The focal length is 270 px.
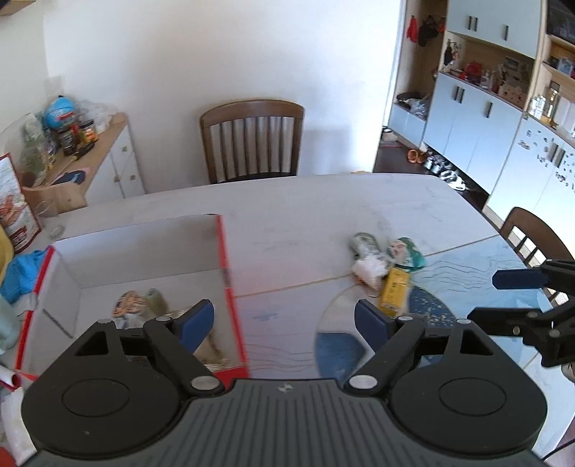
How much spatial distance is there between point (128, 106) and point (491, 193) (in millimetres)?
2568

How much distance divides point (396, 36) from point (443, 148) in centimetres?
156.7

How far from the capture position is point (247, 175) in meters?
1.24

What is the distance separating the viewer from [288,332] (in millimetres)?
351

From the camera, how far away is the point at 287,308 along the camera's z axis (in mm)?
379

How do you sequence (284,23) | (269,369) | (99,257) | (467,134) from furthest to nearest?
(467,134), (284,23), (99,257), (269,369)

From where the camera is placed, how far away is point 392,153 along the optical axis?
2580 mm

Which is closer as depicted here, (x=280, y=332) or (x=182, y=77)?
(x=280, y=332)

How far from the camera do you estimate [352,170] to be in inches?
59.82

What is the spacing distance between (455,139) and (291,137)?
181.5cm

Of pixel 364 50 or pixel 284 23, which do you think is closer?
pixel 284 23

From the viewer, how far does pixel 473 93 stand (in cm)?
162.8

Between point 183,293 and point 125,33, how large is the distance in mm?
1061

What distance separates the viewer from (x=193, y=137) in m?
1.11

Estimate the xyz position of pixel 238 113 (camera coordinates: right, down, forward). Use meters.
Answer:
(-0.196, -0.524, 1.025)

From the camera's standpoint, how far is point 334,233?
497 millimetres

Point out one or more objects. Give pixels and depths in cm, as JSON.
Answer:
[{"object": "table", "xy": [306, 215], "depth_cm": 53.1}, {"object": "chair", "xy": [252, 139], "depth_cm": 115.3}, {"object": "box", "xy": [144, 247], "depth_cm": 35.4}]

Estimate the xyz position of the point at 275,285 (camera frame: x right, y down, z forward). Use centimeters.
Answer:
(-1.5, 7.1, 40.8)
